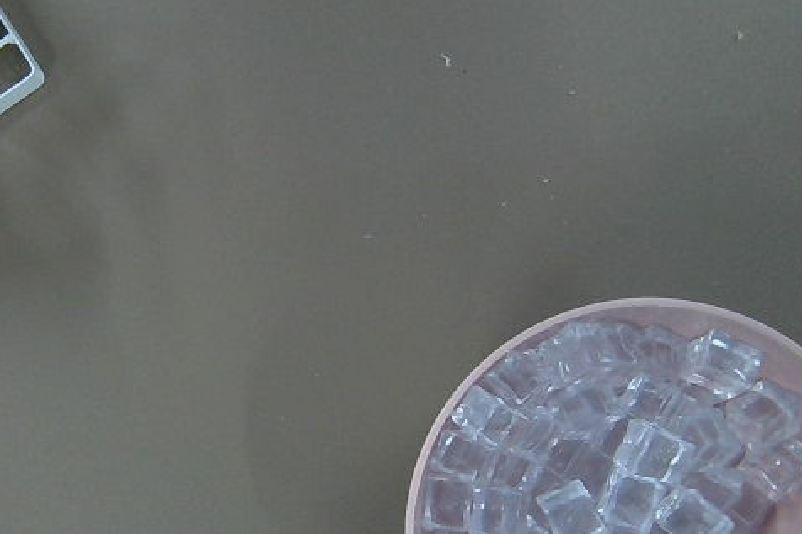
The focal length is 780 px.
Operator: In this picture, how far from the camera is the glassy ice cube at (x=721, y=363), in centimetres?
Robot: 33.8 centimetres
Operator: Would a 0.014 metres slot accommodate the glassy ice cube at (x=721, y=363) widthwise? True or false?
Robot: false
